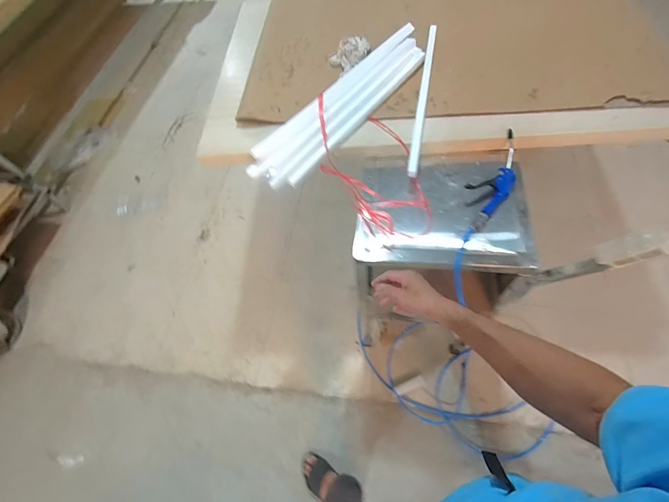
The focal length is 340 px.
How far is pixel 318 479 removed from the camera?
4.091 feet

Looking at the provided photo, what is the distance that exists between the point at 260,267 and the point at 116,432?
3.054ft

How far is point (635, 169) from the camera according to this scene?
5.493 ft

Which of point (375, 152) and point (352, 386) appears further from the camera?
point (352, 386)

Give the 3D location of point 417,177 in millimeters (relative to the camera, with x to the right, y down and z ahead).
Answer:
(207, -184, 840)

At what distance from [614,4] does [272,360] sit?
1.639 m

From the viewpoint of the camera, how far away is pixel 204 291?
1725mm

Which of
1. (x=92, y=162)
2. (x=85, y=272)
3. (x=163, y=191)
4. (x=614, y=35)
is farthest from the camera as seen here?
(x=92, y=162)

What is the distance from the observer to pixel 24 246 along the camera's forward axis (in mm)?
1858

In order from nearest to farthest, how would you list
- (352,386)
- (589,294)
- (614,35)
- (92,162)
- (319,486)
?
(614,35) → (319,486) → (352,386) → (589,294) → (92,162)

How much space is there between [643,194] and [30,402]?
3.093 metres

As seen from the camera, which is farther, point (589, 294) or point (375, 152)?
point (589, 294)

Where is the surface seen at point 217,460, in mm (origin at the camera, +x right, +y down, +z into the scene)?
(-459, 822, 1326)

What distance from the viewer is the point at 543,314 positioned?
1.528 meters

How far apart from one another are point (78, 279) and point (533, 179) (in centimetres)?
244.3

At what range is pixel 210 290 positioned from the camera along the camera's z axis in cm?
173.2

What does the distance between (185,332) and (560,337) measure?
5.665 ft

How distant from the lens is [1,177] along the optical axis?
183.1 cm

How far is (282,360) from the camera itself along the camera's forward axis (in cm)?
150.9

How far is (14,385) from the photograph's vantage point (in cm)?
157.5

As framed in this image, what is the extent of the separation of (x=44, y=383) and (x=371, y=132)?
1831mm

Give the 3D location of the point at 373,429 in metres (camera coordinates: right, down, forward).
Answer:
(0.157, 0.713, 1.346)
